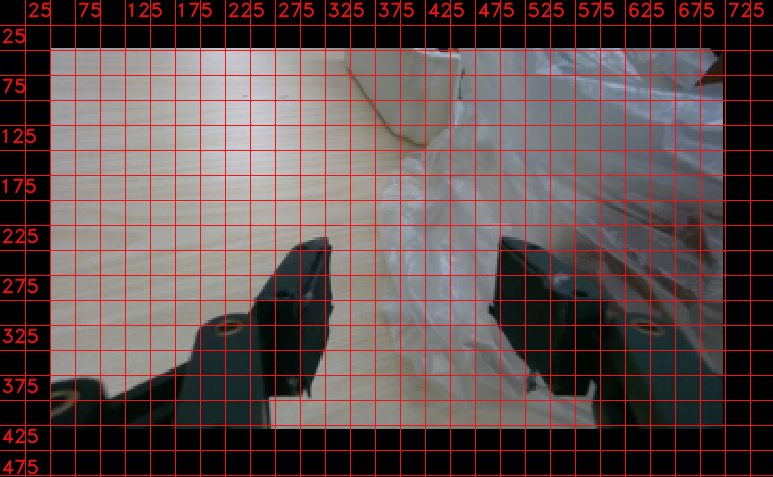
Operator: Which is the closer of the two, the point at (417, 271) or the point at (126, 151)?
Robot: the point at (417, 271)
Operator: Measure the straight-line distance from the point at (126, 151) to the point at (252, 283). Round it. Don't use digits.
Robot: five inches
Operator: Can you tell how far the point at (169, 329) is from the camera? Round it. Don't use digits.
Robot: six inches
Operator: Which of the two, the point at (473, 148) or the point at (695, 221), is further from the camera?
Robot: the point at (473, 148)
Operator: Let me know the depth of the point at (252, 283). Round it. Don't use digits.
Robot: seven inches
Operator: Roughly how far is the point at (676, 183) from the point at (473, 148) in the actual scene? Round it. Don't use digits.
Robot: five inches
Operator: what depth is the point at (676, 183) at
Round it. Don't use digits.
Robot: three inches
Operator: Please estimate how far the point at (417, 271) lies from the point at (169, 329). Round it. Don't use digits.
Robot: five inches
